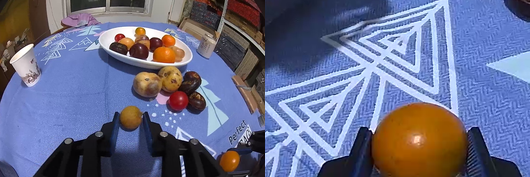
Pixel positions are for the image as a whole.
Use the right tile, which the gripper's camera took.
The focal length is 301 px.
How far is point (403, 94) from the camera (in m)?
0.16
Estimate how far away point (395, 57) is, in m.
0.18
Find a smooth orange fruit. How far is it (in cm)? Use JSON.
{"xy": [419, 147], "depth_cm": 10.2}
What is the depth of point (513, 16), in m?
0.19
